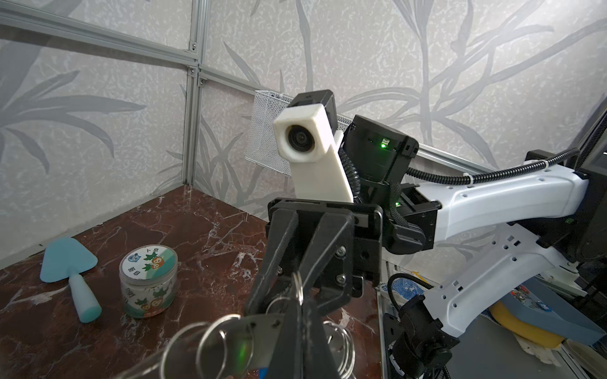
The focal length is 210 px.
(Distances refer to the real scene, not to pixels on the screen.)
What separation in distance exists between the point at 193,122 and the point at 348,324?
72.9cm

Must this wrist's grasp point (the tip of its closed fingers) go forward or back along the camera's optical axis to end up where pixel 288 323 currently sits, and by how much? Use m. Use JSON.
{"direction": "back", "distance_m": 0.018}

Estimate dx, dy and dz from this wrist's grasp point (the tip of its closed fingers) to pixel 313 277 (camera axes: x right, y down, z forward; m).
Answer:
(0.008, -0.001, 0.034)

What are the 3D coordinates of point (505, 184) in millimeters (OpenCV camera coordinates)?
(253, -5, 265)

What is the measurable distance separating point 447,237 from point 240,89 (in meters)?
0.62

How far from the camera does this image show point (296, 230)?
172mm

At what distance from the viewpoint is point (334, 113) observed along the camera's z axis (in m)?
0.15

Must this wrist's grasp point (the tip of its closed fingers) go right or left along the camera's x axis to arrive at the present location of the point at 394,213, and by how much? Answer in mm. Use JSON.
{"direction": "right", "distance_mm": 105}

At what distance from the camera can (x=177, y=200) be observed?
677mm

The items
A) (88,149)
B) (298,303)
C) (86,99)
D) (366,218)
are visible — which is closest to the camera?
(298,303)

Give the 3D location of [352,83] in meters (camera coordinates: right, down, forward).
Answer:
(0.137, -0.270, 0.584)

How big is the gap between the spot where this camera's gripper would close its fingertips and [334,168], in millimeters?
104

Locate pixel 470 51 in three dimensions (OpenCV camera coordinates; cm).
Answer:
(39.5, -30.0, 50.0)

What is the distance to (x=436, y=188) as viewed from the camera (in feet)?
0.92

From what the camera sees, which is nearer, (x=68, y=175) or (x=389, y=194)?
(x=389, y=194)

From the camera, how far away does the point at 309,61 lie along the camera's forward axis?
594 mm

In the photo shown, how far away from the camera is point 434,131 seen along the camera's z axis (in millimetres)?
571

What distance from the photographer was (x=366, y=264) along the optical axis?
0.18 meters

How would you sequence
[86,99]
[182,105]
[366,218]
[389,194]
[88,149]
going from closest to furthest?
1. [366,218]
2. [389,194]
3. [86,99]
4. [88,149]
5. [182,105]

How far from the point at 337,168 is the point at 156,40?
63.7 cm

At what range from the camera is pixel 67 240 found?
42.7 centimetres

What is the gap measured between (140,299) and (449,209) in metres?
0.48

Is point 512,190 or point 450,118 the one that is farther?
point 450,118

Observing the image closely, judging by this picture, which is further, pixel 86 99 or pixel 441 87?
pixel 441 87

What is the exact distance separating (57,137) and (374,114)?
0.72 m

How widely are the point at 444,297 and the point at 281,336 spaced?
408 mm

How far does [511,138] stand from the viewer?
53.2 centimetres
